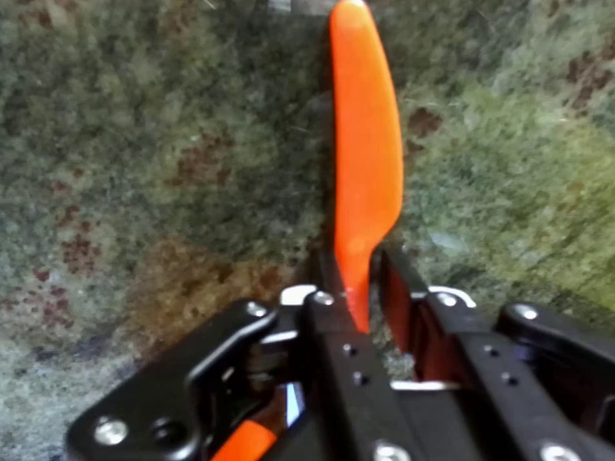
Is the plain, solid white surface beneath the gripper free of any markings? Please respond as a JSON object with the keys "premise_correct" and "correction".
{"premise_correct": false, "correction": "The surface is not plain white; it is mottled, with green, grey and reddish-brown patches."}
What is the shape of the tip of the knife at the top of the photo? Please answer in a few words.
Rounded
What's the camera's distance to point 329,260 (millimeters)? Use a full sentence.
The depth at point 329,260 is 157 millimetres.
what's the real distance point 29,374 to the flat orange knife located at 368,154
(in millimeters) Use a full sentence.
Taking depth into account, point 29,374 and the flat orange knife located at 368,154 are 146 millimetres apart.
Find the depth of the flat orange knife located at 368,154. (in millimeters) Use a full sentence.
Relative to the camera, the flat orange knife located at 368,154 sits at a depth of 154 millimetres.
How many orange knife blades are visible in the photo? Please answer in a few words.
One blade
